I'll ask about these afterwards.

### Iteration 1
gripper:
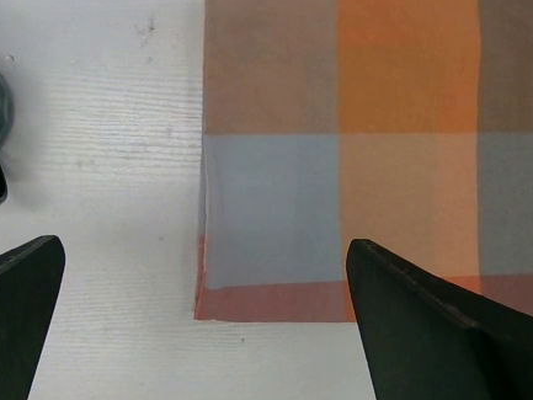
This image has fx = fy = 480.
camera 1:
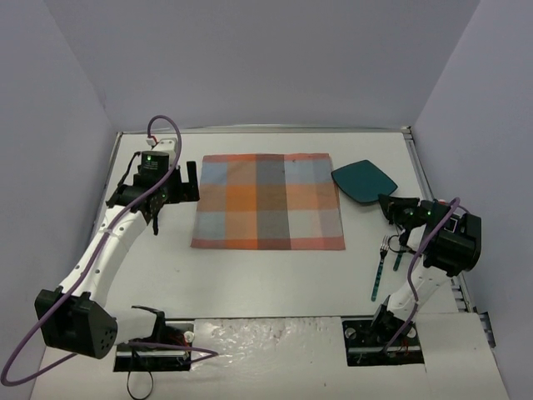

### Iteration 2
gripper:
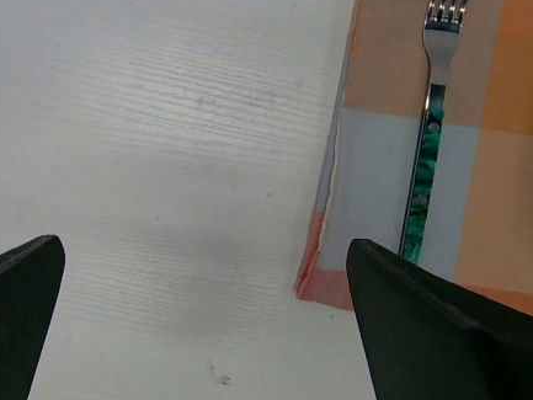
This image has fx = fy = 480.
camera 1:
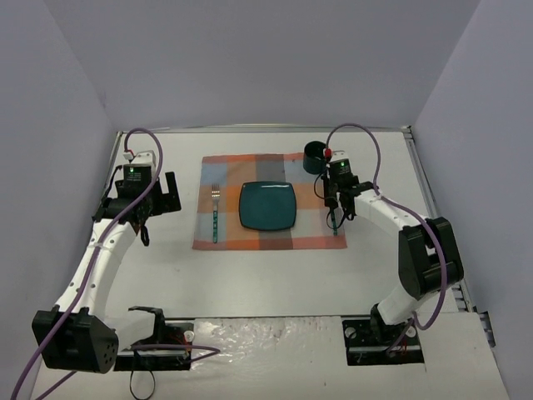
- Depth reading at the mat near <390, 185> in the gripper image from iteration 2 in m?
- about 0.322 meters
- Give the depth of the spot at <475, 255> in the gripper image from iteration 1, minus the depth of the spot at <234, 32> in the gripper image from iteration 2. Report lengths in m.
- 0.058 meters
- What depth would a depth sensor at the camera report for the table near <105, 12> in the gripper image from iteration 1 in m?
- about 0.315 meters
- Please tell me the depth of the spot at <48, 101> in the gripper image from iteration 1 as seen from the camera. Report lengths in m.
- about 0.312 meters
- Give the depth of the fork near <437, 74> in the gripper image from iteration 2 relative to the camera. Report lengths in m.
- about 0.316 meters
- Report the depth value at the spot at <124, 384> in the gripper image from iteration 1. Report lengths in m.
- about 0.331 meters
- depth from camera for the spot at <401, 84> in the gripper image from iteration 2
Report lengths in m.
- about 0.316 meters
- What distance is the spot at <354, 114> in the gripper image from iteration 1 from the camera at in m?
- about 0.343 meters
